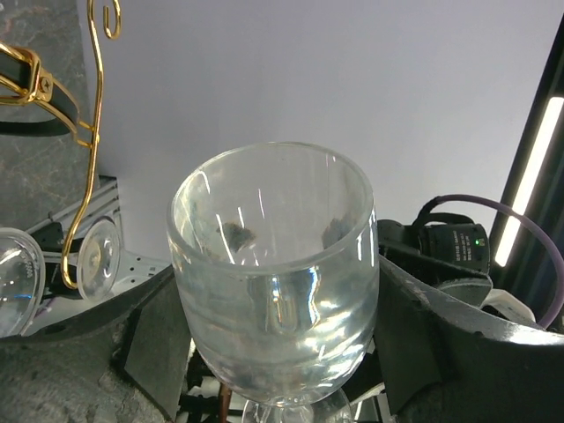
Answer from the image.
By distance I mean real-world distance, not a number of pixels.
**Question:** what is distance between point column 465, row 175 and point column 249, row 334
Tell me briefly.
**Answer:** I get 819 millimeters.

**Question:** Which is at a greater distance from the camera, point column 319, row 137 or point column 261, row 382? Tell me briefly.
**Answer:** The farther one is point column 319, row 137.

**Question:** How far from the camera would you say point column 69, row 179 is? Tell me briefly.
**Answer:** Roughly 646 millimeters from the viewpoint.

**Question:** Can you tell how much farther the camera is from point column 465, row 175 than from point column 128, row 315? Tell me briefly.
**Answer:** About 708 millimeters further away.

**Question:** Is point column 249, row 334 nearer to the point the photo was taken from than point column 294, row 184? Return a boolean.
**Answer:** True

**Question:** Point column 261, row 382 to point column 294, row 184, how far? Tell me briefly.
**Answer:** About 71 millimeters.

